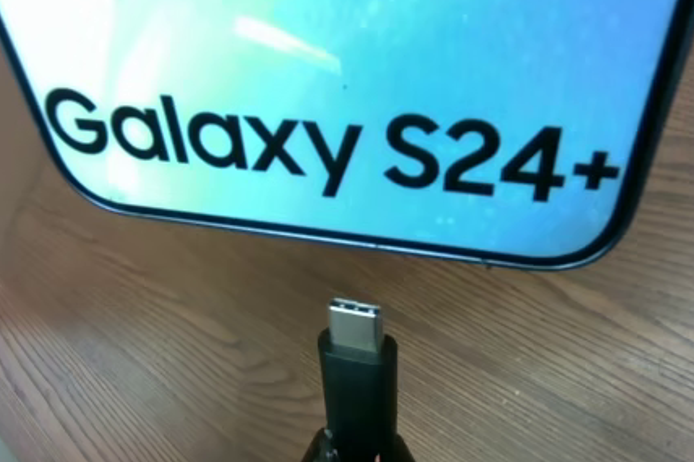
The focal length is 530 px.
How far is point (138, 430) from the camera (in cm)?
52.1
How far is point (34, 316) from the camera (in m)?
0.65
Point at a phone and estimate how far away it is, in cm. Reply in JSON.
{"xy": [401, 114], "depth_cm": 5.5}
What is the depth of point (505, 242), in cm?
6.1
